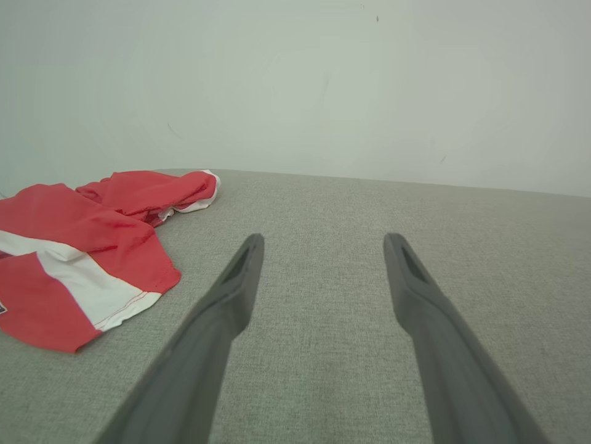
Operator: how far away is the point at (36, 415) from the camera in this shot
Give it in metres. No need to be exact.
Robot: Around 0.17 m.
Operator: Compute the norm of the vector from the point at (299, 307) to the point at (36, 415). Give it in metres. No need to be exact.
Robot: Around 0.17 m.
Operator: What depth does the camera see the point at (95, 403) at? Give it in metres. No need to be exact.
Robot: Around 0.18 m.
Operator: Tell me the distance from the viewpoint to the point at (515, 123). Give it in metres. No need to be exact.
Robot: Around 0.57 m.
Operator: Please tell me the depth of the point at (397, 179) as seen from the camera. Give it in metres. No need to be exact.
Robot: Around 0.65 m.
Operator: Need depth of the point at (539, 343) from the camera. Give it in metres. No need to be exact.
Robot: Around 0.20 m.
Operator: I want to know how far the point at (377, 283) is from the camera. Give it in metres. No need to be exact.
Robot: Around 0.25 m.
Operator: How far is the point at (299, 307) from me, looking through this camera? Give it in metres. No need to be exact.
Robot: Around 0.23 m.
